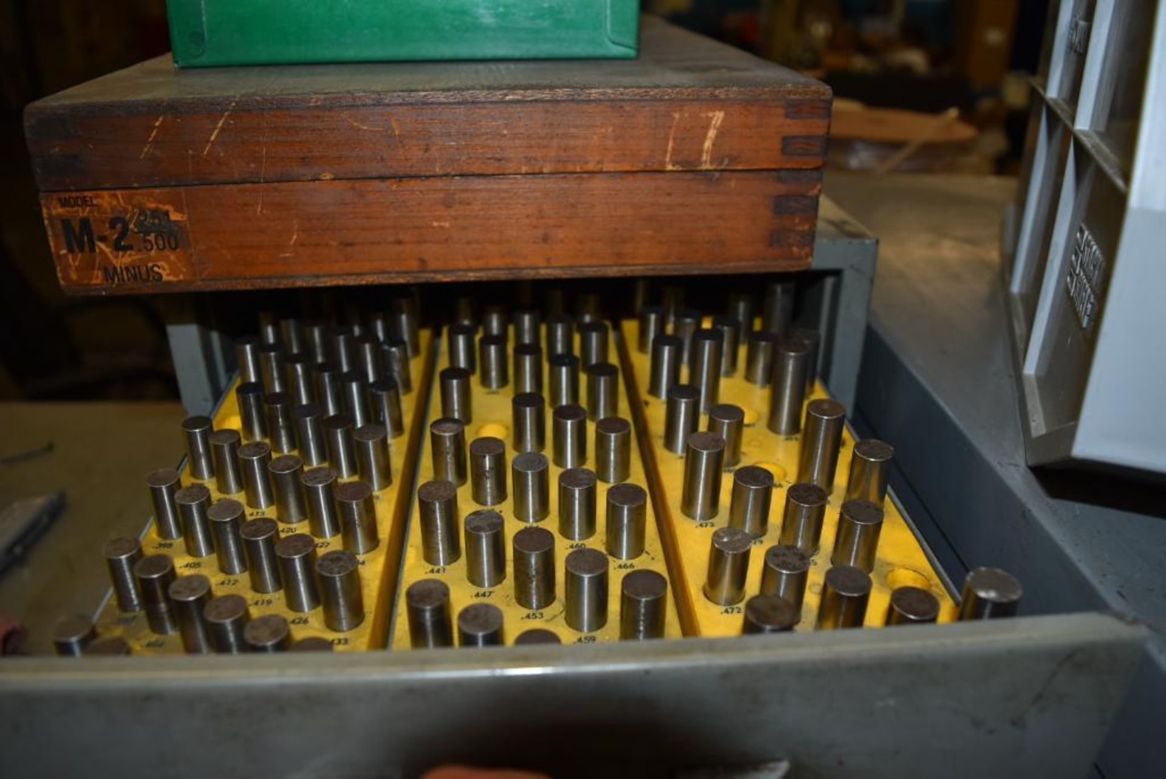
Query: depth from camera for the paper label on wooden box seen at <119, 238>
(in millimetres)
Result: About 388 millimetres.
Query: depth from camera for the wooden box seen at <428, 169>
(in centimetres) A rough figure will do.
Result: That's 39 centimetres.
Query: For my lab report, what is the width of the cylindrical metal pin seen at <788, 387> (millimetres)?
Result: It's about 12 millimetres across.
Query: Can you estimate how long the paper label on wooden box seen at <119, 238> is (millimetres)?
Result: Somewhere around 45 millimetres.
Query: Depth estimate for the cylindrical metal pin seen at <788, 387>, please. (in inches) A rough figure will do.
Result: Roughly 17 inches from the viewpoint.
